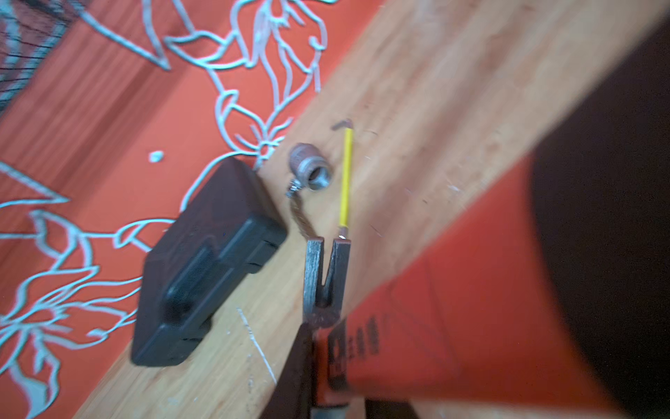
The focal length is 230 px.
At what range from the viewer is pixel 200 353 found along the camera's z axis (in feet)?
1.02

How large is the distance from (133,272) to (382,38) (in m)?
0.57

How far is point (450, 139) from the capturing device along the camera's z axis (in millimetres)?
236

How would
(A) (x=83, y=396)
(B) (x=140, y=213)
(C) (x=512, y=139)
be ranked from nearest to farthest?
(C) (x=512, y=139), (B) (x=140, y=213), (A) (x=83, y=396)

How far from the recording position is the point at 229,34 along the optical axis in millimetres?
352

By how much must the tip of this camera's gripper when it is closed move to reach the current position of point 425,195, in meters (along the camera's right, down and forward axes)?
(0.082, -0.057, 0.130)

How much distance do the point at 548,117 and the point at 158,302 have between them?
0.45 meters

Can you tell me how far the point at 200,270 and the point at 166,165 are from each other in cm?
18.1

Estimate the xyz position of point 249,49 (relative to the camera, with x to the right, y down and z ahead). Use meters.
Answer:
(-0.143, -0.228, 0.374)

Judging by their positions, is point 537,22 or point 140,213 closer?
point 537,22

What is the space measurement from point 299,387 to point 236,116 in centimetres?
42.0

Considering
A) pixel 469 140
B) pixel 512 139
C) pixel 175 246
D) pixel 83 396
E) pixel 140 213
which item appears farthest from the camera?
pixel 83 396

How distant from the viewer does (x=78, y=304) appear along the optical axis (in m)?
0.38

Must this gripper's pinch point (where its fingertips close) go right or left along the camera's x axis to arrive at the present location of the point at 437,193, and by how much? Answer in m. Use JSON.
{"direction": "right", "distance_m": 0.091}

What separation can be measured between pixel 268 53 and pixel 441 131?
12.32 inches

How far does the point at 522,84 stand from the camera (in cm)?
21.8

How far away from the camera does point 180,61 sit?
1.090ft

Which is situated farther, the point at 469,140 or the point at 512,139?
the point at 469,140

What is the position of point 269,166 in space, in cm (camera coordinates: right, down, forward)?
(-12.7, -6.2, 42.8)

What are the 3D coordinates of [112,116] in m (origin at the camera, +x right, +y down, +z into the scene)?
(-0.307, -0.109, 0.316)

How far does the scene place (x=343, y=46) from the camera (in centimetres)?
45.2

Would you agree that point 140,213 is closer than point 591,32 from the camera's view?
No

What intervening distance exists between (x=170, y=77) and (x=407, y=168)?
349 mm

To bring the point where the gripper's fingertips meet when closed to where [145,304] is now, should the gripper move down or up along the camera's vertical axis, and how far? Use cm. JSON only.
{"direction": "down", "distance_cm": 7.8}

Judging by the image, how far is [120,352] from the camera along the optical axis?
17.51 inches

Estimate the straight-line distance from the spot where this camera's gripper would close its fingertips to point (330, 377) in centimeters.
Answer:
3.0

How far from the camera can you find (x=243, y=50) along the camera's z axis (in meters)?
0.37
